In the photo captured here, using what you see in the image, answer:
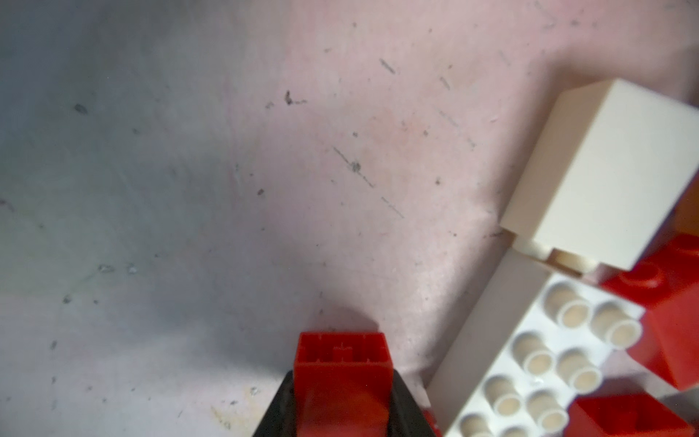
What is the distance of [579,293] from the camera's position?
68 millimetres

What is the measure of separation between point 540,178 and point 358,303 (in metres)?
0.065

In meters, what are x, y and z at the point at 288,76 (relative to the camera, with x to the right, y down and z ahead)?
(-0.014, -0.040, 0.066)

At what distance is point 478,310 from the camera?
0.085 m

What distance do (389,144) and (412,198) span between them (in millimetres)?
17

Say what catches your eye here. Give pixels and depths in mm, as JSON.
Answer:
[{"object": "red brick", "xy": [342, 355], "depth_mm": 81}]

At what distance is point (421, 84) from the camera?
6.7 cm

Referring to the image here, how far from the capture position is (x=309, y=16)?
63 mm

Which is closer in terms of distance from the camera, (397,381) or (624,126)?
(624,126)

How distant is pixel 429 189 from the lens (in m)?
0.075

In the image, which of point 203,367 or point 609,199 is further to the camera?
point 203,367

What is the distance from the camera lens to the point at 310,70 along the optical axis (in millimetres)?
66

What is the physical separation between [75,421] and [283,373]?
9.6 cm

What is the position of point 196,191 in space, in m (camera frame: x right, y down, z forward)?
(-0.045, -0.012, 0.076)

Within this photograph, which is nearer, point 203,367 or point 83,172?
point 83,172

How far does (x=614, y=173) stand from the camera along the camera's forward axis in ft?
0.202

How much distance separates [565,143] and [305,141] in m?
0.069

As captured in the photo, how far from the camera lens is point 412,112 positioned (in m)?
0.069
